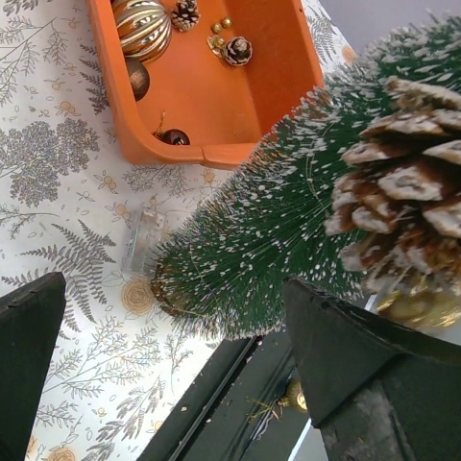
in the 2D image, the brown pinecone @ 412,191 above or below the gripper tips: above
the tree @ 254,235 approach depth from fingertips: 4.4 cm
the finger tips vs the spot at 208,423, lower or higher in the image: higher
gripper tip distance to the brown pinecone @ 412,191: 8.8 cm
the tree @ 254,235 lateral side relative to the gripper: right
